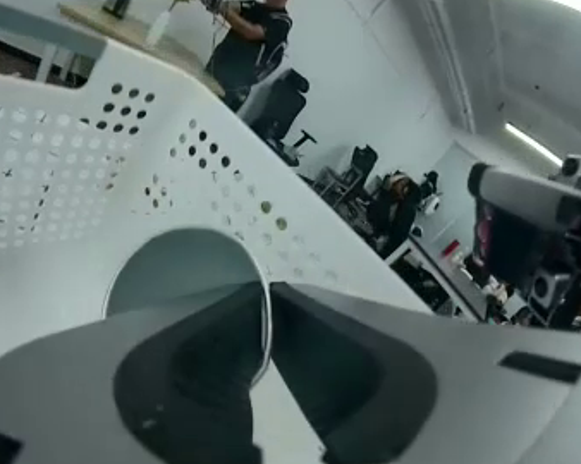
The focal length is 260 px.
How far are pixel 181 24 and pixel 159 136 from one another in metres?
2.247

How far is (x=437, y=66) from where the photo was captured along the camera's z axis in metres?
3.409

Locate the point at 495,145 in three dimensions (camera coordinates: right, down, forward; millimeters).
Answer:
(4253, -1487, 4465)

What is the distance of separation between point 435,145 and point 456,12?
301.1 centimetres

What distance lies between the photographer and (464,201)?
481.0 centimetres

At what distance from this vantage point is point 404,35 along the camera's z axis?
2.675m

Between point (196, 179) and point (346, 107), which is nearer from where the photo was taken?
point (196, 179)

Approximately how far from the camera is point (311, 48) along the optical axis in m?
2.291

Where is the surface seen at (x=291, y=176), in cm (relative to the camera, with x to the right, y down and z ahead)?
(0.1, -3.7, 17.3)

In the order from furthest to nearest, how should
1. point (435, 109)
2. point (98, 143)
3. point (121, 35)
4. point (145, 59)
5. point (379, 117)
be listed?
point (435, 109) > point (379, 117) > point (121, 35) > point (98, 143) > point (145, 59)

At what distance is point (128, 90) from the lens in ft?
0.479

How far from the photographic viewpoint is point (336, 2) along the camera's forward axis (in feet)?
6.494

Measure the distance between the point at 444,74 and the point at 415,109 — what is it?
0.849 m

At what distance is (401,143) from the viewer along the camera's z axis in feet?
14.537

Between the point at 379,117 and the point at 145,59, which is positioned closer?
the point at 145,59

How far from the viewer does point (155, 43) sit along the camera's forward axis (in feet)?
3.712

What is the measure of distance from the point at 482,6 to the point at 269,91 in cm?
314.8

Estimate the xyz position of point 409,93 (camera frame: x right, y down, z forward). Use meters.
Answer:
(1.964, -2.069, 3.565)

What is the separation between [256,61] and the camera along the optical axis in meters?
1.533

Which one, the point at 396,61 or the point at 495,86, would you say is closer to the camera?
the point at 396,61

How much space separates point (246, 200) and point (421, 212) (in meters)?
5.481

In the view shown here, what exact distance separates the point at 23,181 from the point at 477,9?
452.6cm

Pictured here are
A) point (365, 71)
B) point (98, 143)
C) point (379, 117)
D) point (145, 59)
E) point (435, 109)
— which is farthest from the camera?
point (435, 109)
